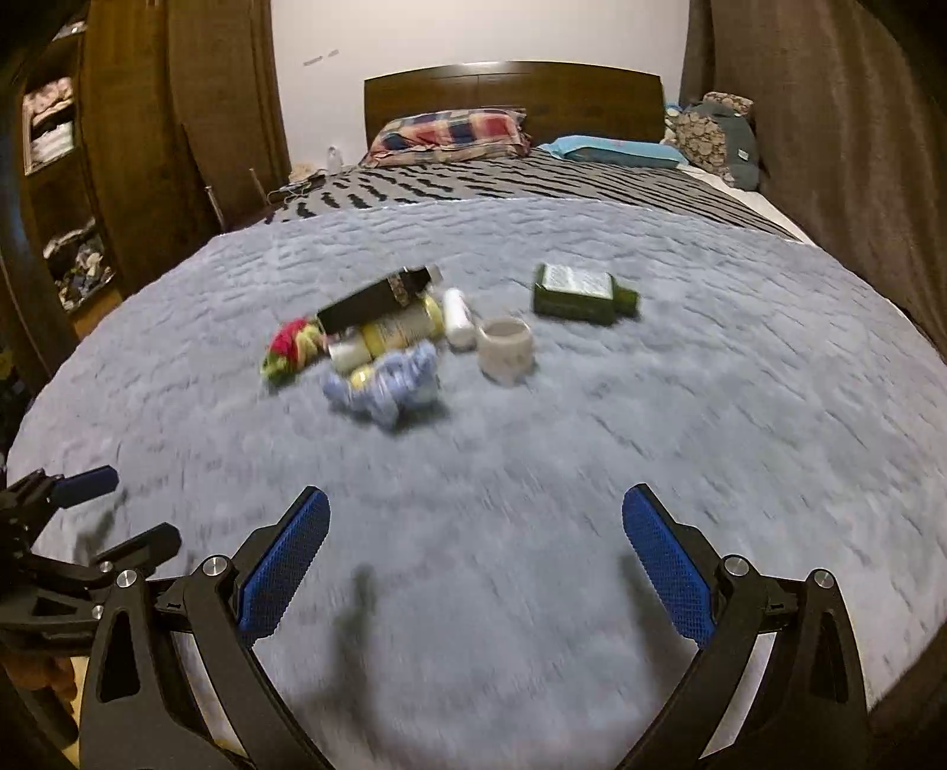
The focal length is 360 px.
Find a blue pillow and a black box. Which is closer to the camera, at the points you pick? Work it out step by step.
Blue pillow: pixel (616, 151), depth: about 108.7 cm
Black box: pixel (379, 300), depth: about 22.6 cm
Depths: 22.6 < 108.7
Answer: black box
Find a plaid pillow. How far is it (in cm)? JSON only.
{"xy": [450, 134], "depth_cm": 117.7}
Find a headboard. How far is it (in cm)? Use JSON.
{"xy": [515, 92], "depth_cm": 127.7}
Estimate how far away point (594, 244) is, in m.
0.39
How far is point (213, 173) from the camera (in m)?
1.04
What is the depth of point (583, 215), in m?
0.48
